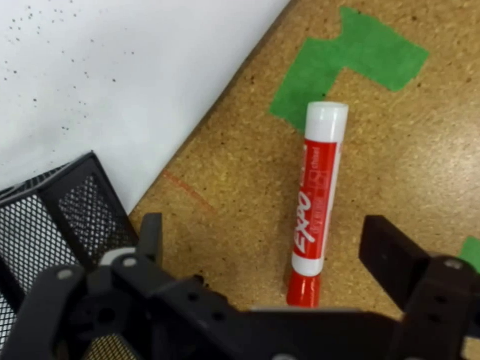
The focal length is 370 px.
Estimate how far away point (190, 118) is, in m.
0.19
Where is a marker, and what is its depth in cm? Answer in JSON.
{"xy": [327, 113], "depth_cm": 16.9}
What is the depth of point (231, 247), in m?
0.22
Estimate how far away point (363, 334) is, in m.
0.09
